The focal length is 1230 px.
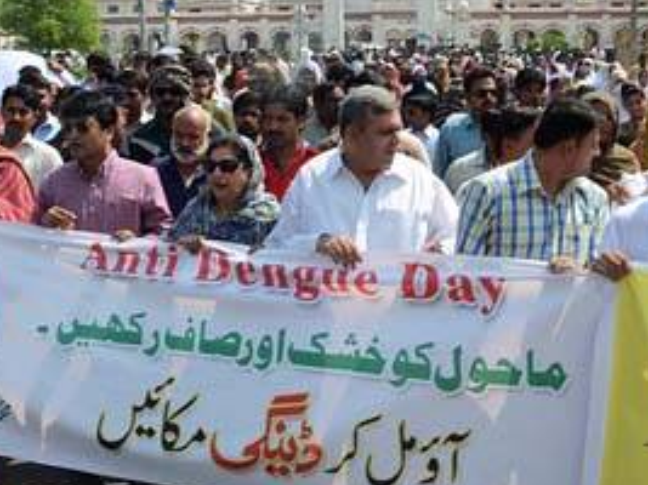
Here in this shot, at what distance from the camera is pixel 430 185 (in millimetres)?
4523

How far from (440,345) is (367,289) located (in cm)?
31

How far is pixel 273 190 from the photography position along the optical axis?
5.67 metres

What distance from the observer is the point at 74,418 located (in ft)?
14.9

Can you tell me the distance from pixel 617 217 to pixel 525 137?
1.83 m

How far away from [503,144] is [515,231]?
1.80 m

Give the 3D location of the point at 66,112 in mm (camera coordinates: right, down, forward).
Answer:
(-1113, -562, 5223)

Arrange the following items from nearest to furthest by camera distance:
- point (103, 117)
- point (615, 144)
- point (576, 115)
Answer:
point (576, 115), point (103, 117), point (615, 144)

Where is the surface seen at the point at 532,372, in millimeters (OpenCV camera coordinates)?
(673, 421, 4082)

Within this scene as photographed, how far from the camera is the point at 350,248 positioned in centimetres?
418

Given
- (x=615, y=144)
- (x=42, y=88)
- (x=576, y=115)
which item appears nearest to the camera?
(x=576, y=115)

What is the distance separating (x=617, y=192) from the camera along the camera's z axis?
5.88 meters

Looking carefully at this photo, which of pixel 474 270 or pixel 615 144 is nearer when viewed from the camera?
pixel 474 270

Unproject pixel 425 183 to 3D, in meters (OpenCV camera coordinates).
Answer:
(0.37, -0.22, 4.50)

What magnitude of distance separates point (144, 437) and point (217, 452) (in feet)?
0.97

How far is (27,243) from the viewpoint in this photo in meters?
4.72

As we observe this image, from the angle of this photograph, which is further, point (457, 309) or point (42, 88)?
point (42, 88)

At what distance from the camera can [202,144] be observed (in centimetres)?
544

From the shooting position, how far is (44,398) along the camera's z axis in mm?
4592

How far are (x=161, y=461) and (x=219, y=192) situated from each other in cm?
101

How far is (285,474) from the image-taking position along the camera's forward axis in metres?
4.27

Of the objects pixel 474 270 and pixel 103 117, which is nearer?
pixel 474 270

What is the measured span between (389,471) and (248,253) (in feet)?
2.98
